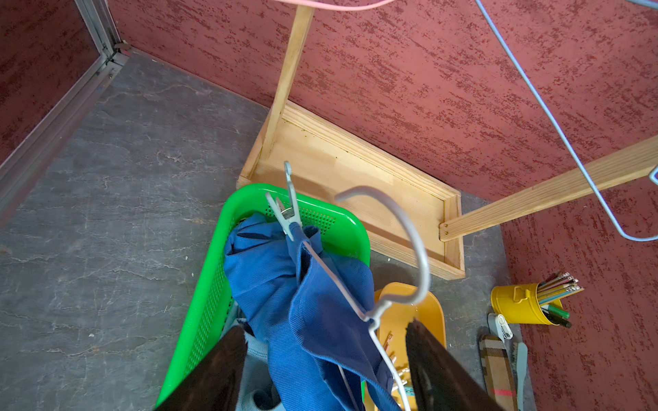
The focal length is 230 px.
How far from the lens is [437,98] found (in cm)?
49.8

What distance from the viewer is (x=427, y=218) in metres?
0.658

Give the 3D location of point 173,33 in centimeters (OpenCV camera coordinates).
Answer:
(-31.6, -33.1, 47.8)

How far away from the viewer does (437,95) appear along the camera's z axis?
49.2 cm

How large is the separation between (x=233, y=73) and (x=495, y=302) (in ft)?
2.866

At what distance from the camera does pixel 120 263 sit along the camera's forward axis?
362mm

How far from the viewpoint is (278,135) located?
55.6cm

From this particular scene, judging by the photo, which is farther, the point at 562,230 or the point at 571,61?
the point at 562,230

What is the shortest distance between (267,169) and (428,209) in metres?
0.463

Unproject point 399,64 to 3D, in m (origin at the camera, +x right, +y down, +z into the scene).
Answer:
(0.142, -0.256, 0.452)

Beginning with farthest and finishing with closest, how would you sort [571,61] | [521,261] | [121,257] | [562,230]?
[521,261] > [562,230] > [571,61] > [121,257]

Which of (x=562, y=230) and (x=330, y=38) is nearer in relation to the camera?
(x=330, y=38)

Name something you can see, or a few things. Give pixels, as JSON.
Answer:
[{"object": "white hanger", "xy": [424, 256]}]

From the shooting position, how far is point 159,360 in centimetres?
34.1

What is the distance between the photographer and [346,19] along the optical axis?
15.82 inches

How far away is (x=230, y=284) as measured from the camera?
348mm

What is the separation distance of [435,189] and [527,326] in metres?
0.470

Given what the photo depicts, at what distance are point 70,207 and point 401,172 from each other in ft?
2.227
